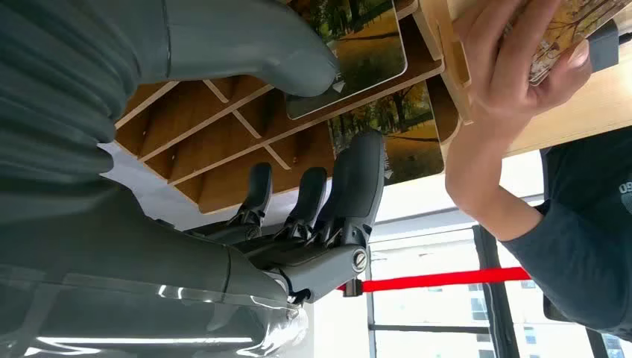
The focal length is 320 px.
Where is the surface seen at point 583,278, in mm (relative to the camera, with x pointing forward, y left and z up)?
(447, -377, -134)

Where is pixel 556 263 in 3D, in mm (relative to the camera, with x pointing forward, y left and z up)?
(451, -343, -114)

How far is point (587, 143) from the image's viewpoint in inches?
21.98

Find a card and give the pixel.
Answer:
(365,45)

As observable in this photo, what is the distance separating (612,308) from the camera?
0.44m

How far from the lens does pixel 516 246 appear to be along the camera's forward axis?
0.46m

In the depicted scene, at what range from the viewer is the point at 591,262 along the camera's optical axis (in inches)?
17.60

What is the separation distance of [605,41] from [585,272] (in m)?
0.33

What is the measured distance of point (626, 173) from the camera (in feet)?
1.63

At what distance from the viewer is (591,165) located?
0.54 m

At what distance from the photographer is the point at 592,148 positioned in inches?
21.59

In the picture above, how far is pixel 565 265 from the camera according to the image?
448 millimetres

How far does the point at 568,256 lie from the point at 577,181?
0.571ft
